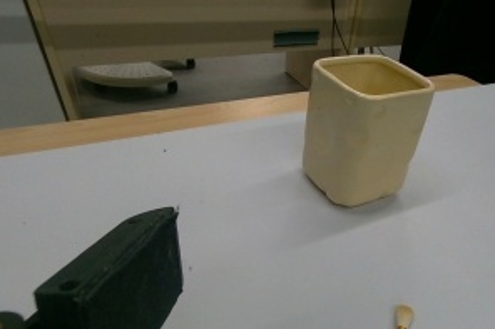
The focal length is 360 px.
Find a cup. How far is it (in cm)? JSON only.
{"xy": [347, 124], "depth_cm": 27.4}
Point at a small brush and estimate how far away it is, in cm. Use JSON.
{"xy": [403, 313], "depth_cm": 24.6}
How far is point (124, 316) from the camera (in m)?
0.069
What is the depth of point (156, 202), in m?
0.308
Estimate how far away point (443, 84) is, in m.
0.635
